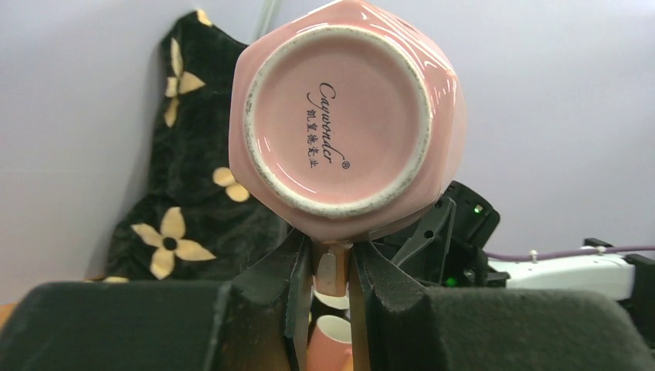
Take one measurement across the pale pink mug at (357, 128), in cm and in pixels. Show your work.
Actual size ~ 6.5 cm
Edges: (248, 47), (442, 192)
Size in the image = sqrt((442 - 248)**2 + (192 - 47)**2) = 242 px
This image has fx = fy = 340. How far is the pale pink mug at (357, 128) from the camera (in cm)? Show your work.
Depth = focal length * actual size / size in the image = 340 * 6.5 / 242 = 9.1 cm
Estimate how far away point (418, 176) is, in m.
0.085
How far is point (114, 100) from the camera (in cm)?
60.4
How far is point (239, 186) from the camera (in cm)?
67.3
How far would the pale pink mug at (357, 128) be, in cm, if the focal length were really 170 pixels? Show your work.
Depth = focal length * actual size / size in the image = 170 * 6.5 / 242 = 4.6 cm
